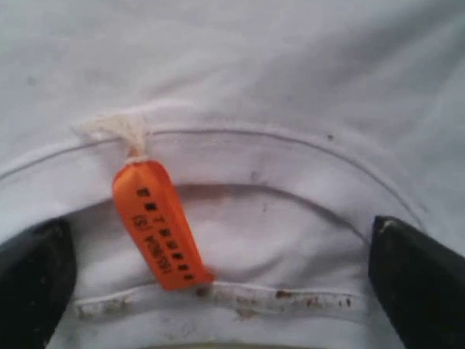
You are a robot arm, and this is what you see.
Query: In the gripper's frame, where vertically is the orange neck tag at pixel (146, 201) compared with the gripper's line of pointing?
Result: up by 2.4 cm
Query: right of the claw: the orange neck tag at pixel (146, 201)?
Result: no
